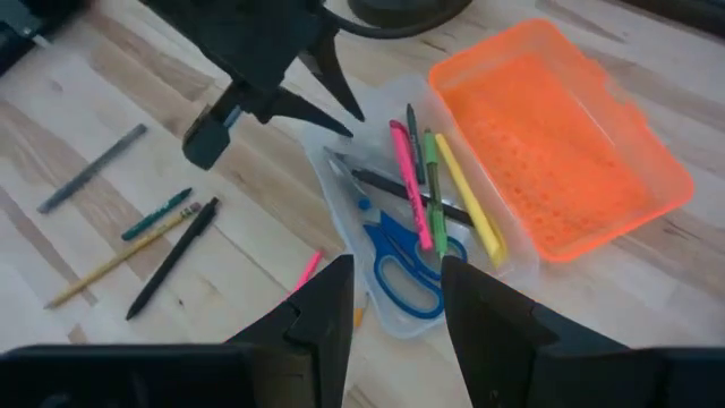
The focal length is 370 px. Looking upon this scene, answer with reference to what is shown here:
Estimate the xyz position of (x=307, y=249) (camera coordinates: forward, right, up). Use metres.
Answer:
(0.353, -0.053, -0.042)

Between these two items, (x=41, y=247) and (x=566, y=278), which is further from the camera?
(x=41, y=247)

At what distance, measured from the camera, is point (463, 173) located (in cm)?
32.9

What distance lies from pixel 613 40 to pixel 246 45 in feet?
1.227

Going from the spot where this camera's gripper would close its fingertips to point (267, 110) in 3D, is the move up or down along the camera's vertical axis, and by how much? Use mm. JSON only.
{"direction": "up", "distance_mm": 83}

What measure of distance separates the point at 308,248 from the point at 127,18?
1.431ft

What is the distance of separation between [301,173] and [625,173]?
11.87 inches

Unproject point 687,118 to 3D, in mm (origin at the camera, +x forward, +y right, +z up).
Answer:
(334, 297, 81)

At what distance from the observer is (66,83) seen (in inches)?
19.06

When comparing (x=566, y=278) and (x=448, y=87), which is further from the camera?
(x=448, y=87)

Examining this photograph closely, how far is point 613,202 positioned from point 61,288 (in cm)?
54.6

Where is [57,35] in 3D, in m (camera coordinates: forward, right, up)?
(0.520, -0.436, 0.243)

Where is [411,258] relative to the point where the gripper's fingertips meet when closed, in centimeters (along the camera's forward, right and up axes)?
(21.4, 3.2, -2.7)

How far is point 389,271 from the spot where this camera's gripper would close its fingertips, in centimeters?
22.4

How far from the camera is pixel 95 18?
0.519 m

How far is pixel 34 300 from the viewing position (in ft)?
1.260

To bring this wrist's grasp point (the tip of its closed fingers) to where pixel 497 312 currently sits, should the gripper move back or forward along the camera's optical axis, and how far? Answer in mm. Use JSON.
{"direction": "back", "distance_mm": 38}

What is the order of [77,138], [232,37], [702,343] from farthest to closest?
[77,138], [702,343], [232,37]

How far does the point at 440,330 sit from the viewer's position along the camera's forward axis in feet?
1.021

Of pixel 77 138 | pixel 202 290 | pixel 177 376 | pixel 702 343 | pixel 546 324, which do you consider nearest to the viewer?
pixel 177 376

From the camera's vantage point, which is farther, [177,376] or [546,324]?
[546,324]

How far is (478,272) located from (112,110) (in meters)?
0.515

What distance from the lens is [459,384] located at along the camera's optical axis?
296 mm

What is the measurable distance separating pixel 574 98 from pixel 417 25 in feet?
0.606

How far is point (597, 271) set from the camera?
30.7 cm

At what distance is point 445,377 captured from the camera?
29.8 centimetres

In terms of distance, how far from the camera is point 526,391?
0.062m
